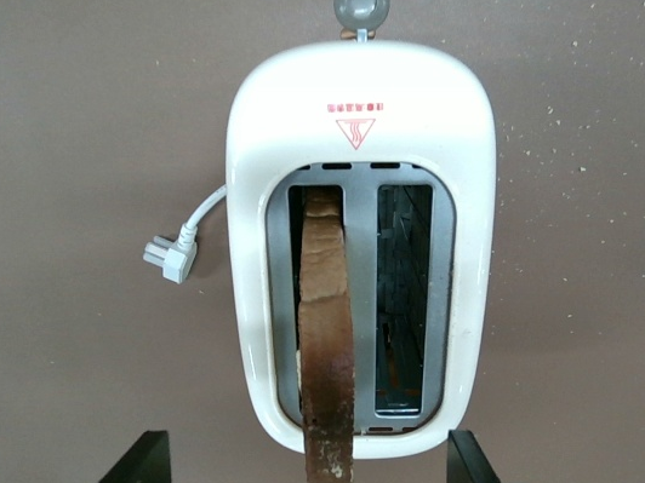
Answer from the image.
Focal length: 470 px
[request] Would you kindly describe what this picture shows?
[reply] A white two-slot toaster is seen from above on a brown surface, with a slice of bread sticking out of its left slot, its plug lying to the left, and crumbs scattered to the right.
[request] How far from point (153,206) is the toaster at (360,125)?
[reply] About 24.0 centimetres
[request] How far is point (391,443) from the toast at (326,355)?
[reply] About 12.4 centimetres
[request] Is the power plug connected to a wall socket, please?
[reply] No, the plug is lying loose on the surface.
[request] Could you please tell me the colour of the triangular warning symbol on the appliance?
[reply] Red
